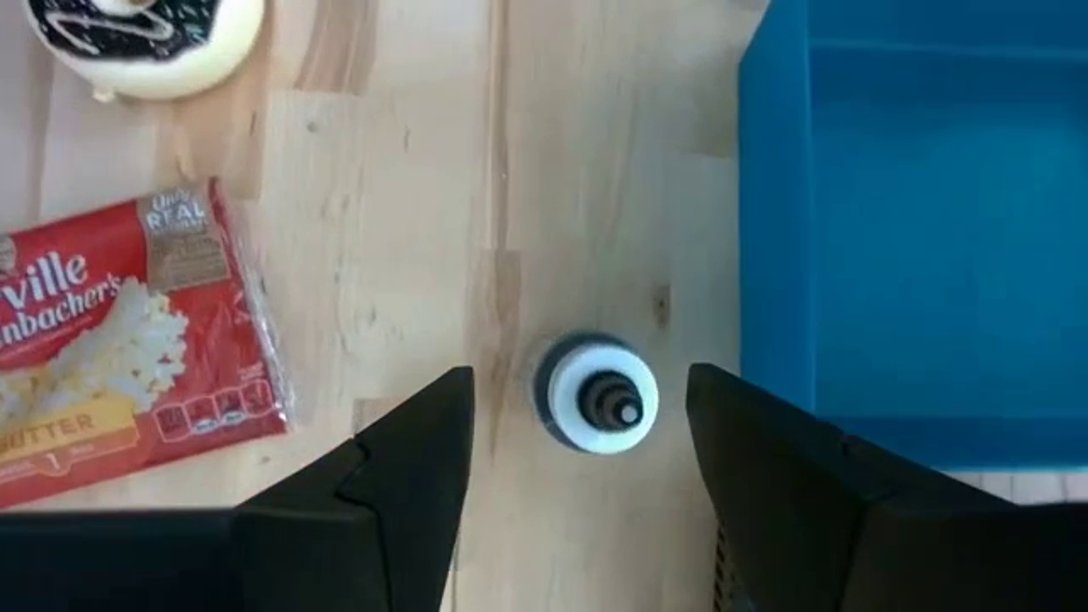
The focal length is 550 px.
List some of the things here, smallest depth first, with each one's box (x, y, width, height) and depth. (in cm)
white bottle: [530, 332, 130, 122], 13.5 cm
white bottle: [24, 0, 241, 100], 20.2 cm
red popcorn packet: [0, 180, 292, 327], 20.4 cm
blue plastic bin: [740, 0, 348, 468], 24.8 cm

